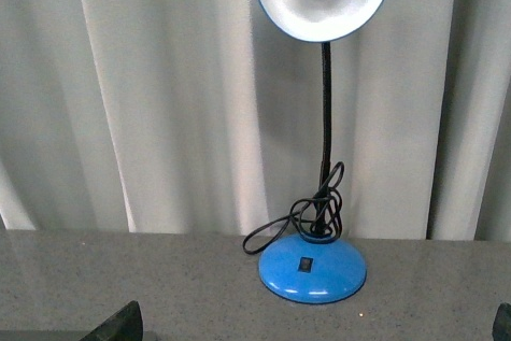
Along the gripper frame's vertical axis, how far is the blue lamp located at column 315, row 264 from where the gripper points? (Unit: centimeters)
down 24.3 cm
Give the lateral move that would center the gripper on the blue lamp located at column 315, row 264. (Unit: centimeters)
right 4.1 cm
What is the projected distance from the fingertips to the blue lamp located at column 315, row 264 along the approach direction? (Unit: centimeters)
35.2 cm
